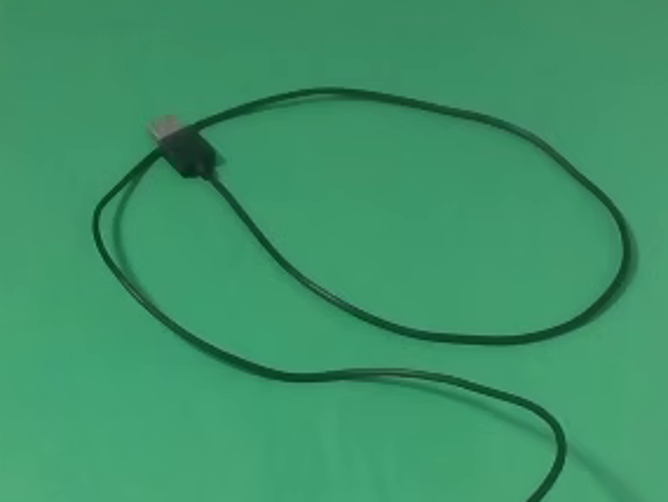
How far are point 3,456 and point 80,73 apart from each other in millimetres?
190

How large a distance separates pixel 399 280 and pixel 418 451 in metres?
0.07

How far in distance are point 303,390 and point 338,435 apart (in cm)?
2.1

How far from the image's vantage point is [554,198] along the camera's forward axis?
50.4cm

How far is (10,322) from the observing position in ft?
1.55

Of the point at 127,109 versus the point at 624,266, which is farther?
the point at 127,109

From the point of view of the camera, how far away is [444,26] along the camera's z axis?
1.887 feet

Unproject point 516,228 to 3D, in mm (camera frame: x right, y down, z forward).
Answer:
(62, -7, 494)

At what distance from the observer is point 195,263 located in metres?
0.49

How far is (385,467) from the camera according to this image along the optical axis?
425 millimetres

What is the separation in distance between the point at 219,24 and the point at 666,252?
0.21 metres

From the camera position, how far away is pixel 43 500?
41.9 cm

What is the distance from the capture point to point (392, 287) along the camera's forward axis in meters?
0.48

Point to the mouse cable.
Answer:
[364,299]

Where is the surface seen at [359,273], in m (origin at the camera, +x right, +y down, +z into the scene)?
(0.009, 0.008, 0.482)

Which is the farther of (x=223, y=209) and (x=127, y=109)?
(x=127, y=109)

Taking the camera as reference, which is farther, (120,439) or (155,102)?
(155,102)

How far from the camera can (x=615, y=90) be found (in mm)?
543
